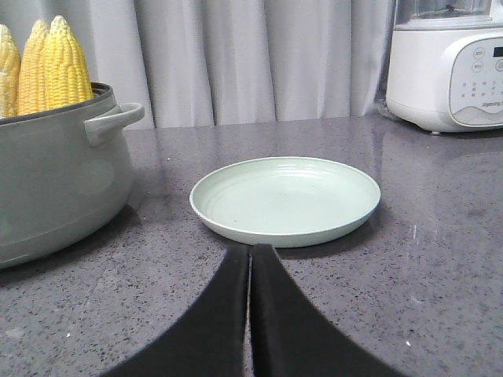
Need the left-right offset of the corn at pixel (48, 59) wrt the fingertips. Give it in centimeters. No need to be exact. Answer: 21 centimeters to the left
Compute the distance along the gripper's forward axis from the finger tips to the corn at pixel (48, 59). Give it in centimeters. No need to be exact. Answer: 33 centimeters
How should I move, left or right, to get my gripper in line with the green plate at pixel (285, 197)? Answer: right
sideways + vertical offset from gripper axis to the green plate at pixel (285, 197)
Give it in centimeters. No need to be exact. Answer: 4 centimeters to the right; 11 centimeters down
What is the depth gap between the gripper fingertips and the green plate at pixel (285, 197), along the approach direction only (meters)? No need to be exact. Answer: 0.30 meters
